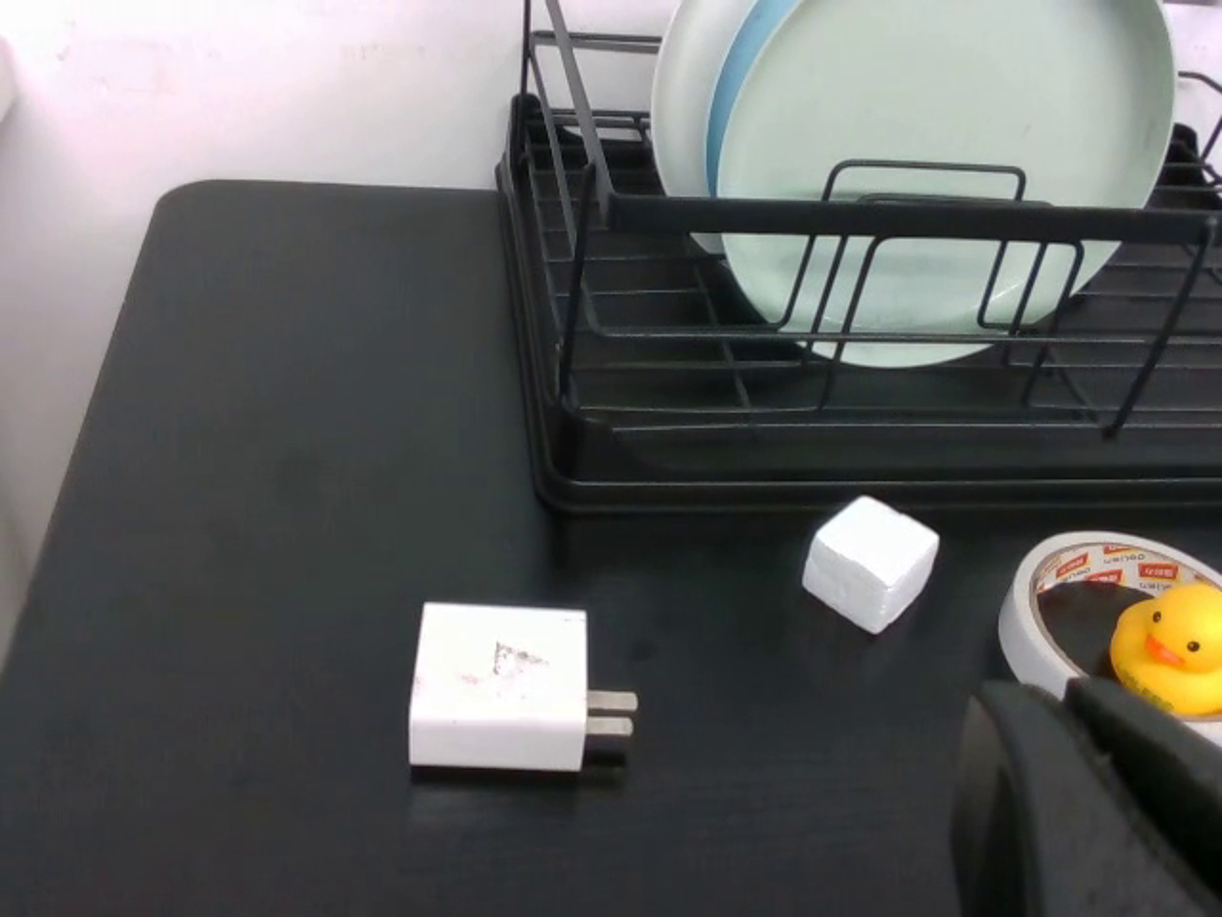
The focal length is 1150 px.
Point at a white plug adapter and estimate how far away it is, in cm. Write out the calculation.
Pixel: (506, 684)
Edge pixels: (521, 769), (526, 607)
Size in the image = sqrt((526 - 521)^2 + (769 - 607)^2) = 162 px
Actual size: about 5.0 cm
Distance from the camera = focal length * actual size / size in the image = 1150 * 5.0 / 162 = 35.5 cm
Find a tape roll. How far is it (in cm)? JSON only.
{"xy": [1079, 595], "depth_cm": 44.0}
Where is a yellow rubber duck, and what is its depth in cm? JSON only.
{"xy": [1169, 652], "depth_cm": 38.5}
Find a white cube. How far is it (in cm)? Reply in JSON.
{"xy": [873, 562], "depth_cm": 40.5}
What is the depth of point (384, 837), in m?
0.331
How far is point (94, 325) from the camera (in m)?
0.701
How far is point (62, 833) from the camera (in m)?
0.322
